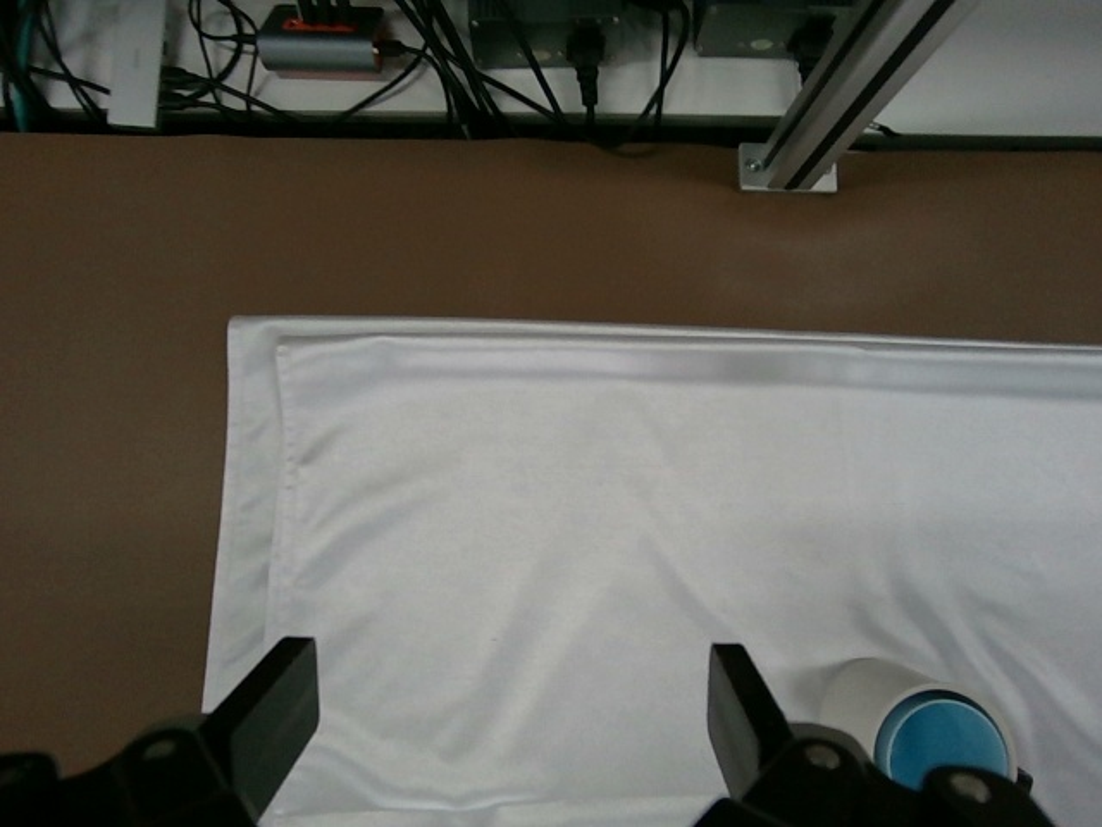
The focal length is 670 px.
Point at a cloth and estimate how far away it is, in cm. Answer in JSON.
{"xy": [513, 524], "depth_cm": 50.9}
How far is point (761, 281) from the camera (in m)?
0.534
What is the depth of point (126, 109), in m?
0.542
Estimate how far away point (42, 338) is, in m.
0.521
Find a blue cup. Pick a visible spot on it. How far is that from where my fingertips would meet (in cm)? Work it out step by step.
Where the fingertips would meet: at (514, 673), depth ≈ 16.4 cm
Blue cup: at (932, 731), depth ≈ 41.1 cm
Forward = object depth − fingertip depth = 41.1 − 16.4 = 24.7 cm
Right of the fingertips ≈ 24.4 cm
Down from the fingertips ≈ 13.0 cm
Distance = √(forward² + right² + down²) = √(24.7² + 24.4² + 13.0²) = 37.1 cm
